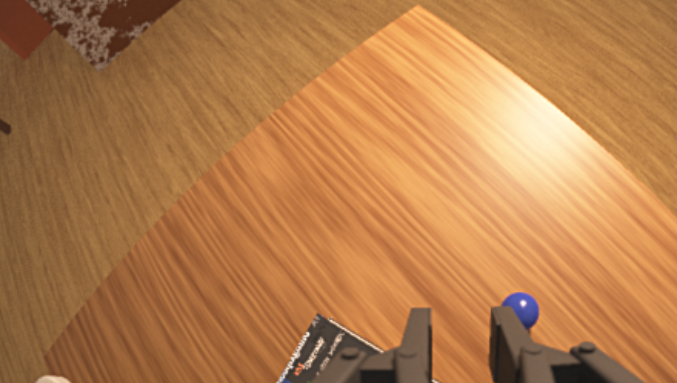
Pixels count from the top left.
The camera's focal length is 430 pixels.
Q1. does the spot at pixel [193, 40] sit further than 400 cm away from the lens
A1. no

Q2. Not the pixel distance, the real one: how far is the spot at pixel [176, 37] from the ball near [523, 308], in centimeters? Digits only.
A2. 216

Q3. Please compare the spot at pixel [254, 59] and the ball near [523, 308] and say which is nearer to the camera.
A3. ball near [523, 308]

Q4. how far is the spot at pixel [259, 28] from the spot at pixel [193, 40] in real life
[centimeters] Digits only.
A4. 36

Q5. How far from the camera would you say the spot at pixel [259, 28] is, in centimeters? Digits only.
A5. 186

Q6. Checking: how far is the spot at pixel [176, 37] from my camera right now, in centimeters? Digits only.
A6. 201

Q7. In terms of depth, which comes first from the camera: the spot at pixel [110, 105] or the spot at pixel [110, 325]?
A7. spot at pixel [110, 325]

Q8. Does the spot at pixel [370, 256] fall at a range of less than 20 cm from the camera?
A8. no

